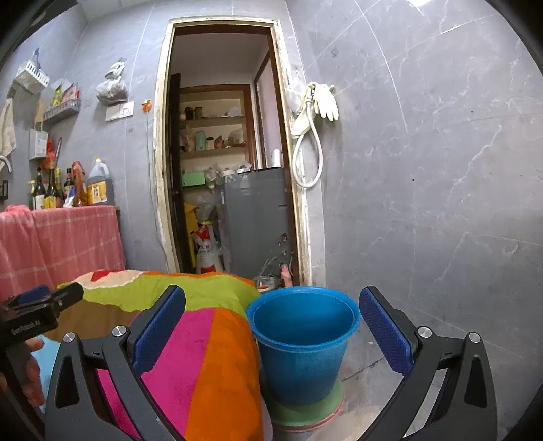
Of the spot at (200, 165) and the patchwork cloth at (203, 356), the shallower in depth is the patchwork cloth at (203, 356).
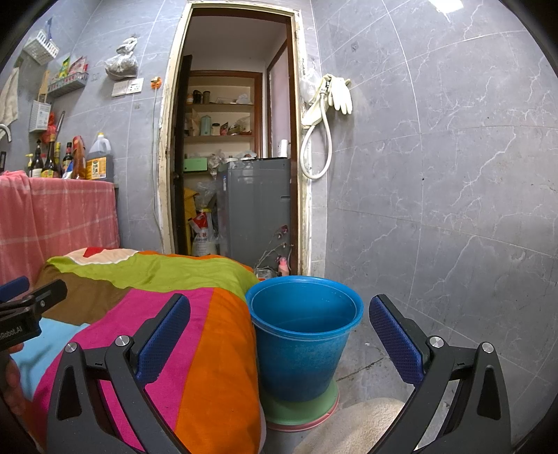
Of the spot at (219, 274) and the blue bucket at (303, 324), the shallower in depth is the spot at (219, 274).
